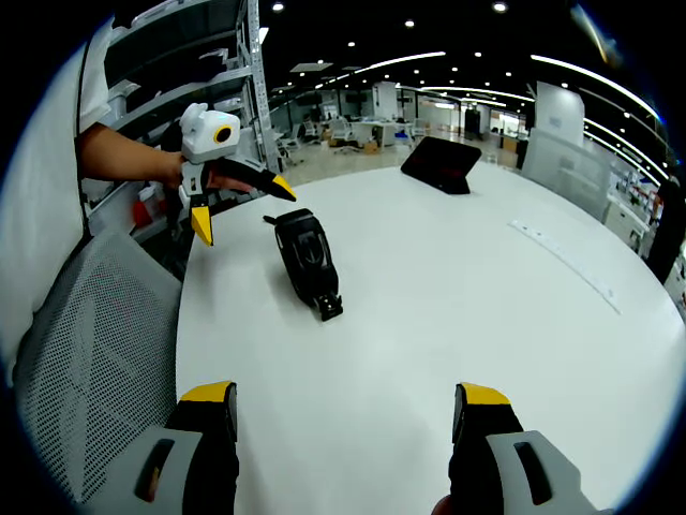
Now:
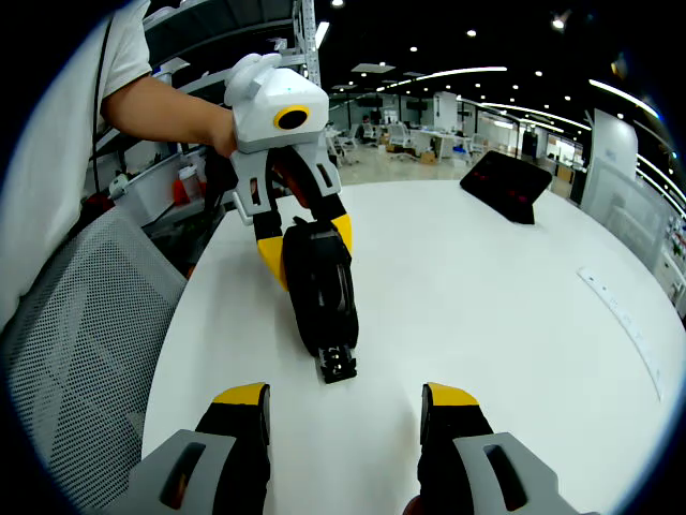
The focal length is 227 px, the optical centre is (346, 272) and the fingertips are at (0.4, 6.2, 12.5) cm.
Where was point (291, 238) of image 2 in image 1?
[277, 224]
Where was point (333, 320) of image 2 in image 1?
[322, 272]
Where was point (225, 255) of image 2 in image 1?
[211, 252]
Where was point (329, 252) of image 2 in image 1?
[311, 226]
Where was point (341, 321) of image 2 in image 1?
[325, 274]
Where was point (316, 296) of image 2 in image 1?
[308, 254]
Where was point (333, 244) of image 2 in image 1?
[313, 221]
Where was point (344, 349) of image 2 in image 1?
[330, 295]
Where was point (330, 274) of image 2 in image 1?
[314, 240]
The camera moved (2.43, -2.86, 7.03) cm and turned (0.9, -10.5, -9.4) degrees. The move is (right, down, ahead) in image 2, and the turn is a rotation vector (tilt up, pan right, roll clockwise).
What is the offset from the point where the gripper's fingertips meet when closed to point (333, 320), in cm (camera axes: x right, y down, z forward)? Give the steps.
Match in image 1: (322, 272)
Lens distortion: small
With the camera's turn undone = (322, 272) rotated by (-0.9, 10.5, 9.4) degrees = (364, 275)
Shift in y = 275 - 320 = -45 px
Pixels from centre = 275 - 272 = 3 px
Depth = (focal length * move down - pixels from centre * move ahead) / shift = (227 * (-2.86) - 3 * 7.03) / (-45) = (-649.22 - 21.09) / (-45) = -670.31 / (-45) = 14.9 cm
Right of the camera = (x - centre x) * depth / focal length = (333 - 346) * 14.9 / 227 = -0.9 cm
Down from the camera = (y - centre y) * depth / focal length = (320 - 272) * 14.9 / 227 = 3.2 cm
From the fingertips = (right, down, depth) - fingertips = (-0.9, 3.2, 14.9) - (0.4, 6.2, 12.5) = (-1.3, -3.0, 2.4) cm
Between the fingers? no
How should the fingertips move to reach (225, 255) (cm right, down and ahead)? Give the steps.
Match in image 1: (211, 252)
Lens distortion: too large to triangulate
Depth by eye ≈ 30.4 cm
Right of the camera ≈ -17.9 cm
Down from the camera ≈ -2.5 cm
From the fingertips = (right, down, depth) - fingertips = (-17.9, -2.5, 30.4) - (0.4, 6.2, 12.5) = (-18.3, -8.7, 17.9) cm
Between the fingers? no
